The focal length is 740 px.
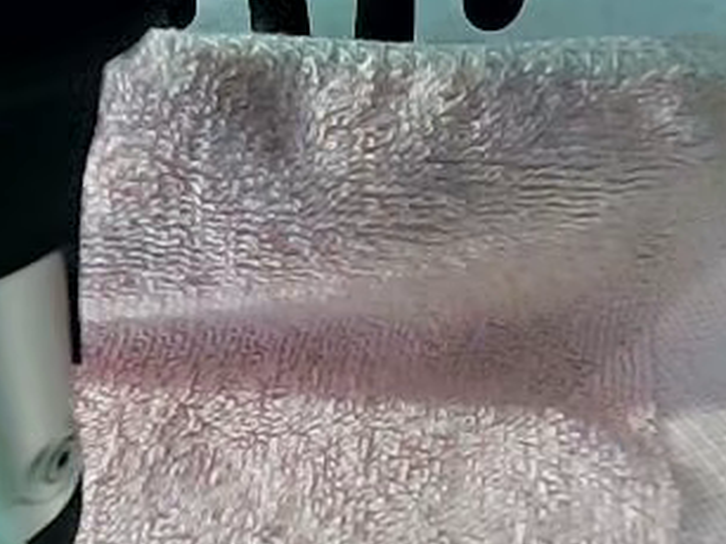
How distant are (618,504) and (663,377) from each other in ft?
0.075

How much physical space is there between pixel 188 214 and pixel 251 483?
0.157 feet

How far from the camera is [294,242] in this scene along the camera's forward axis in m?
0.116

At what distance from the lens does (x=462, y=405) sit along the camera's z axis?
0.130 m

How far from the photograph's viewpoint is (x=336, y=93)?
0.113 m

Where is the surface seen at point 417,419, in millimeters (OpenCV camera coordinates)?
(9, 26, 130)

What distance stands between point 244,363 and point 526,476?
0.051m

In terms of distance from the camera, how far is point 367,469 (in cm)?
12.8

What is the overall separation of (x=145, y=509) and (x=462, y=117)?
0.085 meters

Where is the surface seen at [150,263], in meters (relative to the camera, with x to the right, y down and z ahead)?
(-0.034, -0.001, 0.117)

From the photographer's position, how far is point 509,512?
127 millimetres

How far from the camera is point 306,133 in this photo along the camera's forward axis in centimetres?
11.3

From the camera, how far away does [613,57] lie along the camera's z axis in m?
0.115

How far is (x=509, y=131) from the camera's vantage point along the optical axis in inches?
4.50

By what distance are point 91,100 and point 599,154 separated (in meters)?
0.083

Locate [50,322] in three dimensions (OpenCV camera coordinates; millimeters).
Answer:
(-28, 5, 66)

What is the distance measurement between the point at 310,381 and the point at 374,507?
2.4 centimetres

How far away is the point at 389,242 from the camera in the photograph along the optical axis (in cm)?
11.8
